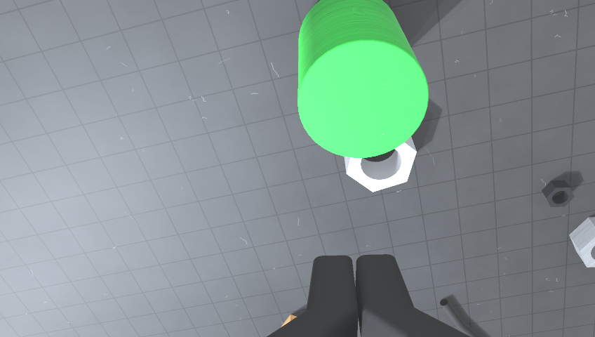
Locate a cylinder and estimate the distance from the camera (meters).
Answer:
[358,78], 0.217 meters

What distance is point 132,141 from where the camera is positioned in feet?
1.071

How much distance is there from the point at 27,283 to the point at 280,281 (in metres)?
0.198

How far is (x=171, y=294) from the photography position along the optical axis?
404mm

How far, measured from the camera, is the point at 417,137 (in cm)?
32.3

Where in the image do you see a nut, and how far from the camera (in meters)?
[383, 169], 0.325 meters

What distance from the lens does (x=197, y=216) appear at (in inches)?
14.18

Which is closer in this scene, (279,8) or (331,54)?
(331,54)

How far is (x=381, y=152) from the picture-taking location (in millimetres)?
237

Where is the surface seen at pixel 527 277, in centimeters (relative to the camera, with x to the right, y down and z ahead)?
(17.7, 8.4, 39.1)

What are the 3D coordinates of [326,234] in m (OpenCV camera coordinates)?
(0.021, 0.048, 0.369)

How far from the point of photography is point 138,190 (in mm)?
348

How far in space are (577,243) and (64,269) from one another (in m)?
0.377

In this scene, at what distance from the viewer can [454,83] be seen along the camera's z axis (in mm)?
303

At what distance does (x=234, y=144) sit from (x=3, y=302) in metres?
0.247

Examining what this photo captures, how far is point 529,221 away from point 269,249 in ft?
0.615

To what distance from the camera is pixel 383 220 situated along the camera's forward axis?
1.185ft

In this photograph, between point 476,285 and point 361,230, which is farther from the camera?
point 476,285

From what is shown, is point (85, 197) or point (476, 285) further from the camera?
point (476, 285)
